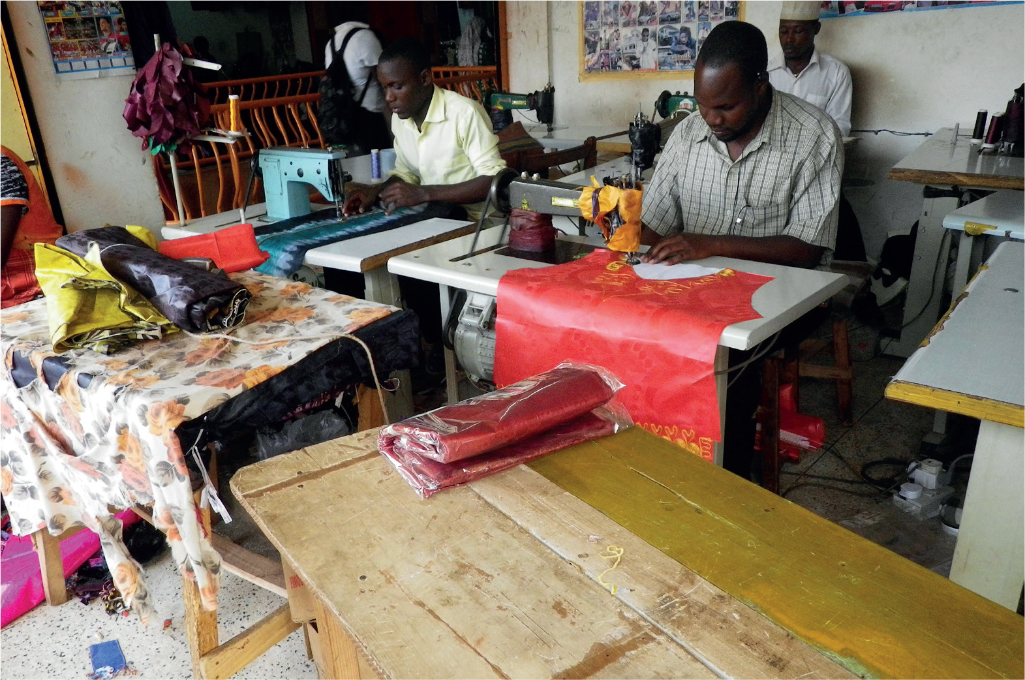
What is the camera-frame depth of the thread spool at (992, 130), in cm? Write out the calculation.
Edge pixels: (1001, 112), (989, 147)
True size across the view ≈ 16.6 cm
Size in the image = √((1001 − 989)² + (147 − 112)²) = 37 px
Focal length ≈ 740 px
Distance from the camera = focal length × true size ÷ size in the image = 740 × 16.6 ÷ 37 = 332.0 cm
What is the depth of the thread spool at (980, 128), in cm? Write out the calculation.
Edge pixels: (984, 109), (976, 142)
True size across the view ≈ 16.3 cm
Size in the image = √((984 − 976)² + (142 − 109)²) = 34 px
Distance from the camera = focal length × true size ÷ size in the image = 740 × 16.3 ÷ 34 = 354.8 cm
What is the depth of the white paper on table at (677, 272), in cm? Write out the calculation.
Edge pixels: (632, 268), (722, 269)
True size across the view ≈ 22.5 cm
Size in the image = √((722 − 632)² + (269 − 268)²) = 90 px
Distance from the camera = focal length × true size ÷ size in the image = 740 × 22.5 ÷ 90 = 185.0 cm
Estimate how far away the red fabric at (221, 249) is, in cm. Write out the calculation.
Edge pixels: (159, 251), (253, 231)
True size across the view ≈ 26.3 cm
Size in the image = √((253 − 159)² + (251 − 231)²) = 96 px
Distance from the camera = focal length × true size ÷ size in the image = 740 × 26.3 ÷ 96 = 202.7 cm
